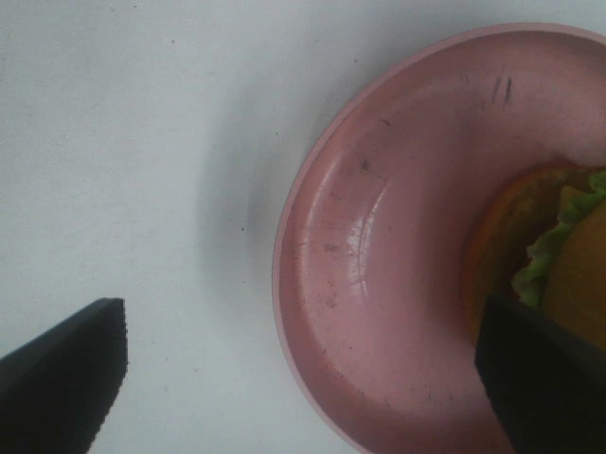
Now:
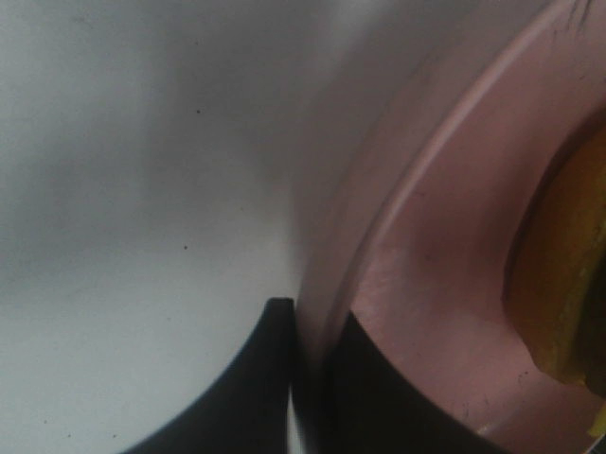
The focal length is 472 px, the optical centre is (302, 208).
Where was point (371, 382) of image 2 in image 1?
on the gripper
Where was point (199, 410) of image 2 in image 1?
on the gripper
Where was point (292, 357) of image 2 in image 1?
on the gripper
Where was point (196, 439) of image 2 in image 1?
on the gripper
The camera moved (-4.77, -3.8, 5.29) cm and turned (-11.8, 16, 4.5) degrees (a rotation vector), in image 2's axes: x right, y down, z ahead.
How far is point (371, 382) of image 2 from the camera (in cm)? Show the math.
Same point in image 1: it moves with the camera, so can't triangulate
Depth by eye ≈ 7.8 cm
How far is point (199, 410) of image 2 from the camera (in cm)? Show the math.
Same point in image 1: it moves with the camera, so can't triangulate
Depth by eye ≈ 7.0 cm
